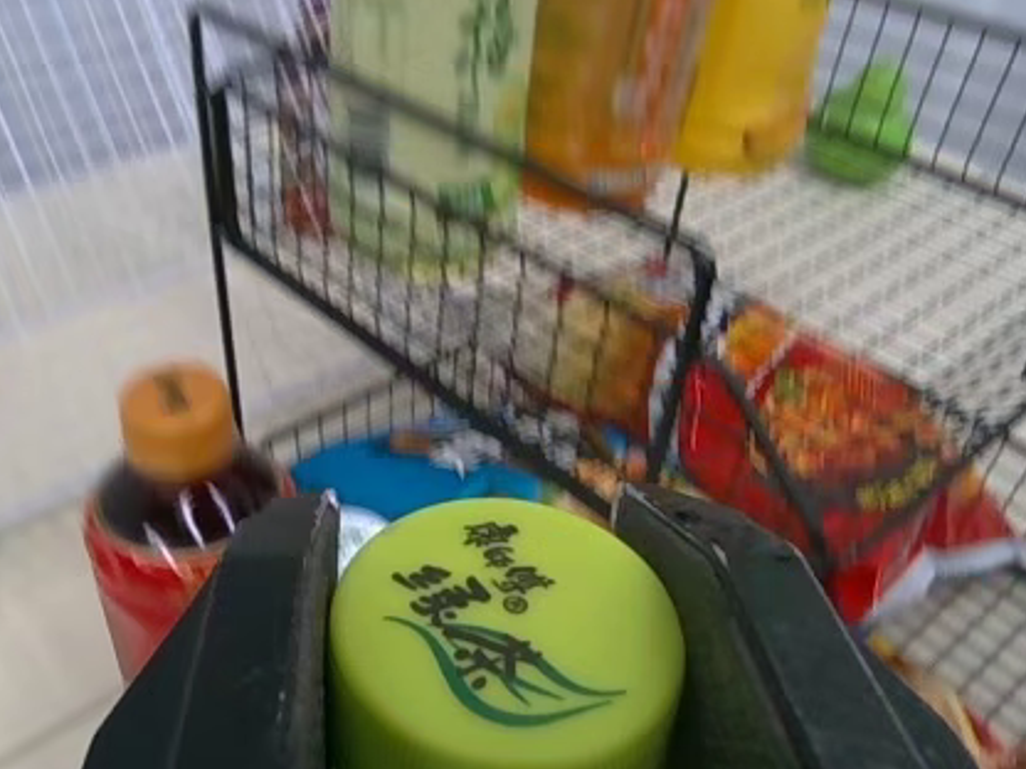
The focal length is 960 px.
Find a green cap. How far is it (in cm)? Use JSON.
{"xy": [506, 651], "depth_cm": 7.6}
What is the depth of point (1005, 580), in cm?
40.3
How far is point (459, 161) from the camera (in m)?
0.27
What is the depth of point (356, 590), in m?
0.08
